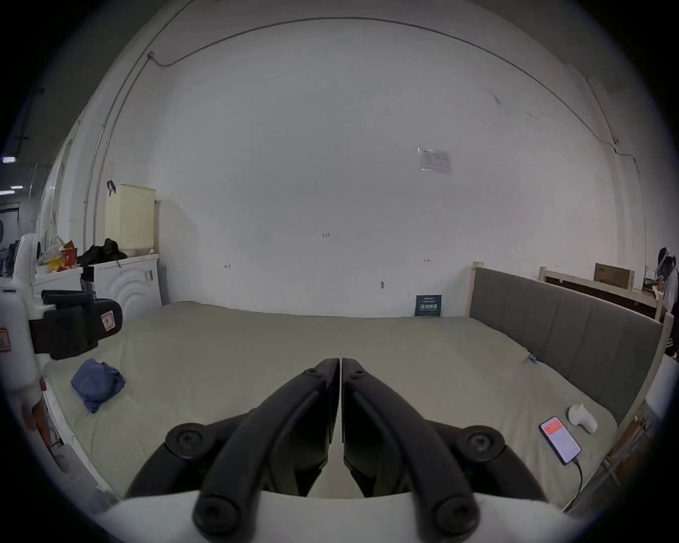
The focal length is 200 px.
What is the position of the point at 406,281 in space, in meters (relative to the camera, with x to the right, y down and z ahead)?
(0.397, 0.054, 1.160)

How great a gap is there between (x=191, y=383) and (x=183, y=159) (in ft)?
5.040

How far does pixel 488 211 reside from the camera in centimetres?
108.5

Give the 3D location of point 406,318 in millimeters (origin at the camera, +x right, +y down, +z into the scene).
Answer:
(387, 268, 1099)

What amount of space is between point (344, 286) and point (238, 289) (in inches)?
26.48

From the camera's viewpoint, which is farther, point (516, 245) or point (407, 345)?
point (516, 245)

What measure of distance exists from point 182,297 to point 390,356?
147.4 centimetres

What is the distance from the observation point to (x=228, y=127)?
3.356 ft

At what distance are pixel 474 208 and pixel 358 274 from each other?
0.892m

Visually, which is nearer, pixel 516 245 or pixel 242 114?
pixel 242 114

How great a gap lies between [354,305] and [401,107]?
1.331 m

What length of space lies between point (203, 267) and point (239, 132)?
3.120 ft

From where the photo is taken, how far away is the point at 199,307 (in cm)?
110.6

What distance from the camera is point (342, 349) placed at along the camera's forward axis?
757mm

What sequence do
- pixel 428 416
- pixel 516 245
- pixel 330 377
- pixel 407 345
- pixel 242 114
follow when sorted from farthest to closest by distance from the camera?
pixel 516 245 → pixel 242 114 → pixel 407 345 → pixel 428 416 → pixel 330 377

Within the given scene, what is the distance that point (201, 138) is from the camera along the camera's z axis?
1032mm

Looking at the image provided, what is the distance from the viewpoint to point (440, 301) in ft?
3.840

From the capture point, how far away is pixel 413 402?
45.0 cm

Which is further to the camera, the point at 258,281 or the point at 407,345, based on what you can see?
the point at 258,281

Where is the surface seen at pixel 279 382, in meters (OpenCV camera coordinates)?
(-0.178, 0.330, 0.526)

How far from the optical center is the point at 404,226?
1.117 meters

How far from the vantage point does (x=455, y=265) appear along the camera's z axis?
1.141 m

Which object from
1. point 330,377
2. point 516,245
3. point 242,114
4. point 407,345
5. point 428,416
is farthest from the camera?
point 516,245
